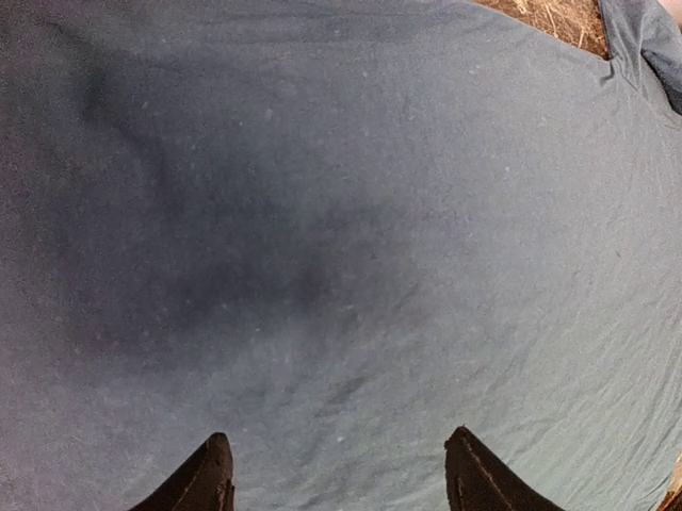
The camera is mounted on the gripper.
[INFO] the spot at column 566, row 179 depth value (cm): 18.4
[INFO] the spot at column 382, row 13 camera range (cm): 14.9
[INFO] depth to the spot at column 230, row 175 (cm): 13.3
